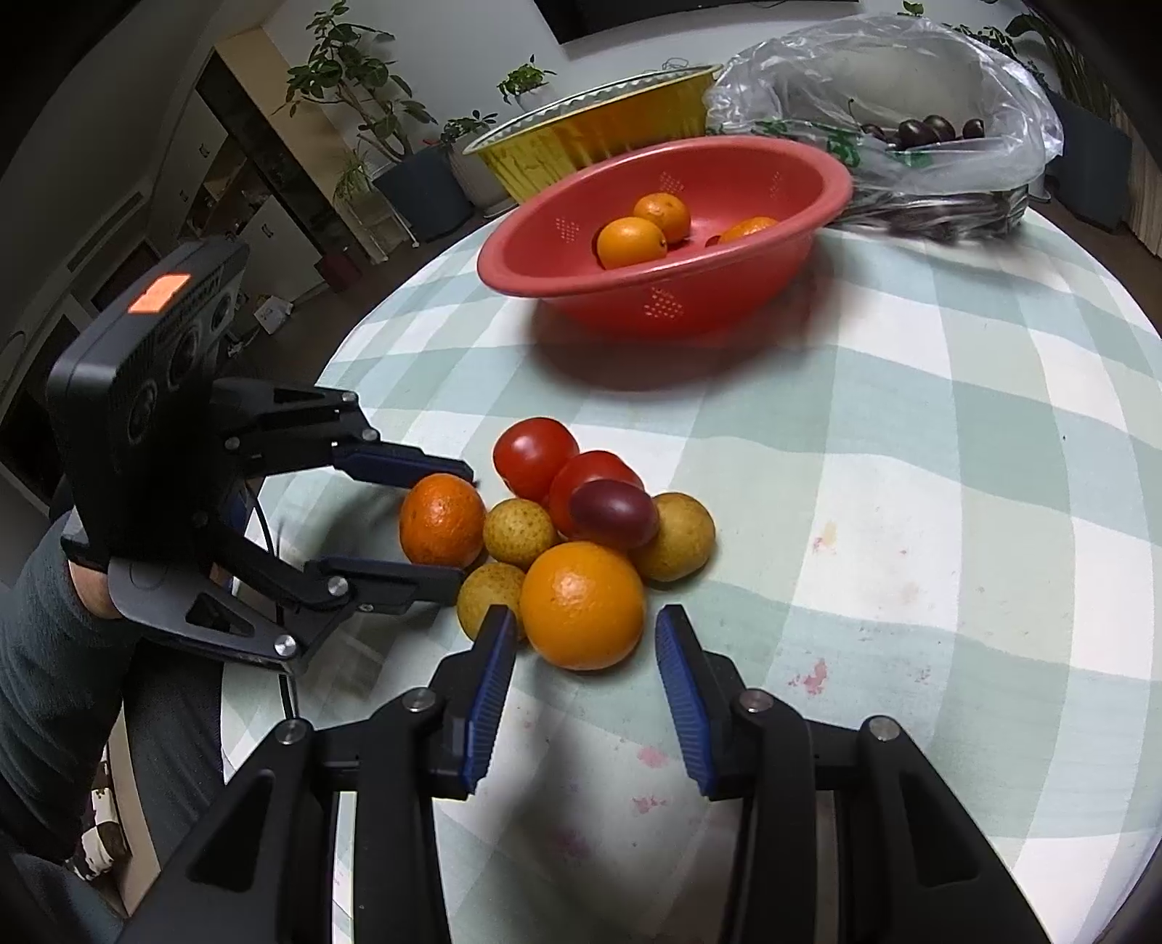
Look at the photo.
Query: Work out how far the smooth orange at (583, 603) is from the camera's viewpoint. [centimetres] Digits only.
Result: 11.2
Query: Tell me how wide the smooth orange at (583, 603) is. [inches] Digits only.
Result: 1.4
